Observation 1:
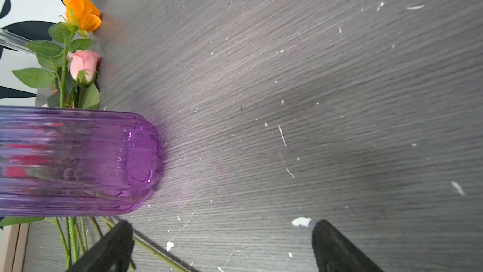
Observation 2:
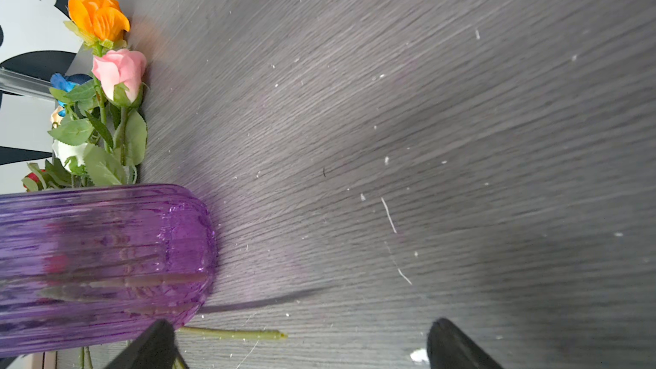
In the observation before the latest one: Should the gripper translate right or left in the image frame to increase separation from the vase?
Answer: right
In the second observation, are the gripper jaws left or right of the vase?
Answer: right
